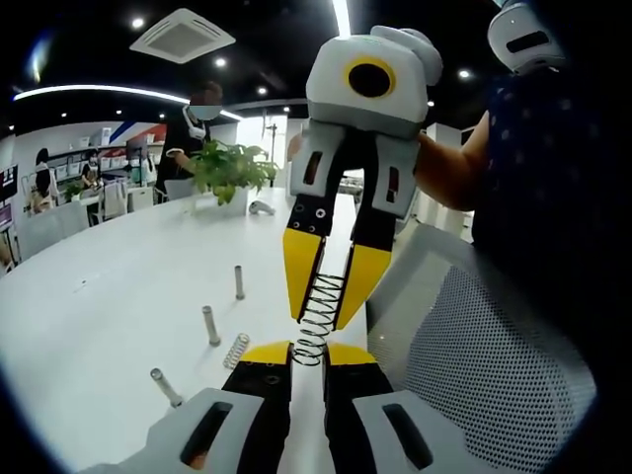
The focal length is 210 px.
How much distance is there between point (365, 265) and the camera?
103mm

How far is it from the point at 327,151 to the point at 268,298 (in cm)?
27.4

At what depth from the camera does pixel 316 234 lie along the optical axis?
109 mm

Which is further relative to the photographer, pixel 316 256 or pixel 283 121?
pixel 283 121

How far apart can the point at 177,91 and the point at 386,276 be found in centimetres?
474.5

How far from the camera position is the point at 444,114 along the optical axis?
3.513 m

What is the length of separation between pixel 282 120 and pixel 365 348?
5903 millimetres

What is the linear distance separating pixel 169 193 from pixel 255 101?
426.6 cm

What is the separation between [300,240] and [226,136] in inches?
247.68

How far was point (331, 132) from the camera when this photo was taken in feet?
0.413

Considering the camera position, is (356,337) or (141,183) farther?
(141,183)

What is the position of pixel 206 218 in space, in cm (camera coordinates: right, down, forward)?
(-43.1, -10.1, 77.0)

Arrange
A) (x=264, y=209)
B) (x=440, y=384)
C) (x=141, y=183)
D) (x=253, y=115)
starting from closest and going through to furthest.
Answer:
(x=440, y=384) → (x=264, y=209) → (x=141, y=183) → (x=253, y=115)

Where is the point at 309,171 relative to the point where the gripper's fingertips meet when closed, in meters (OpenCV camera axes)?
(-0.006, -0.102, 0.004)

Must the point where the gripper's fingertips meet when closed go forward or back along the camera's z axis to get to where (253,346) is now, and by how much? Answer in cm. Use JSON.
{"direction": "forward", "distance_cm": 12.0}

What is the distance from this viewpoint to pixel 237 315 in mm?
285

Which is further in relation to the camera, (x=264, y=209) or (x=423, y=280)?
(x=264, y=209)

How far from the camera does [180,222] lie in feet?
2.295

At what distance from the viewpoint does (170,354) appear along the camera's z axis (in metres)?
0.188

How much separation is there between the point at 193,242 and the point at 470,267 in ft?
2.061

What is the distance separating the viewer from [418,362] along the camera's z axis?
0.645 ft

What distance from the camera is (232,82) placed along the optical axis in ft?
10.310

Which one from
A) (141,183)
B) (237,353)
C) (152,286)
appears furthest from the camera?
(141,183)

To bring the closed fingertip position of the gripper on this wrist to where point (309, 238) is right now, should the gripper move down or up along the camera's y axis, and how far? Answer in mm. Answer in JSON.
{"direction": "up", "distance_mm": 61}

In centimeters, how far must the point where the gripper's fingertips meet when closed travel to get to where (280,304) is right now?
21.9

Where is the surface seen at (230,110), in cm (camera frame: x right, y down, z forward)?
(-214.0, -347.1, 432.2)

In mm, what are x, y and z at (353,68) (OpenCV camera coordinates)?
(22, -94, 81)
